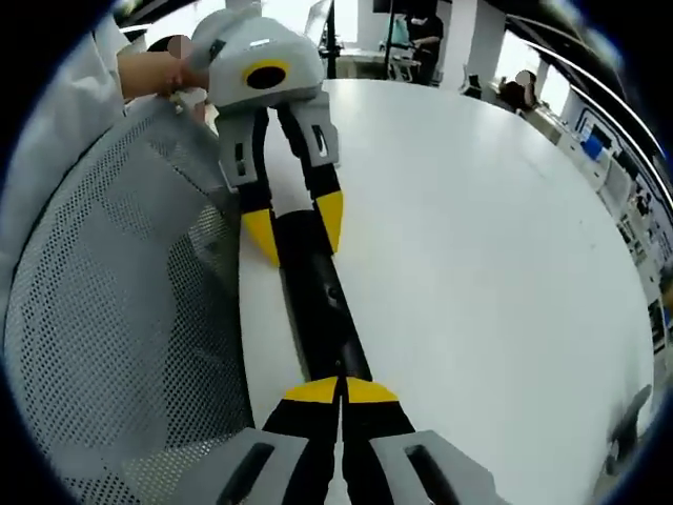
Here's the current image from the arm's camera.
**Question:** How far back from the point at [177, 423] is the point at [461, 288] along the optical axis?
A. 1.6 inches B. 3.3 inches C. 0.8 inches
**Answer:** B

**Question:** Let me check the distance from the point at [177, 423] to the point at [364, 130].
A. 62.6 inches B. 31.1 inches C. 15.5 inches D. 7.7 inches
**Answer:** C

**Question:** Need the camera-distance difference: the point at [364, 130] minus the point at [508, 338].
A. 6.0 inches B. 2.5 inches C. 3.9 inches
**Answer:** A

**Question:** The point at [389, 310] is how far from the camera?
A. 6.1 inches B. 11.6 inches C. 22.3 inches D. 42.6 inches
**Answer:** A

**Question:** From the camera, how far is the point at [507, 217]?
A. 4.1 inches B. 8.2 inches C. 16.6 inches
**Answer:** B

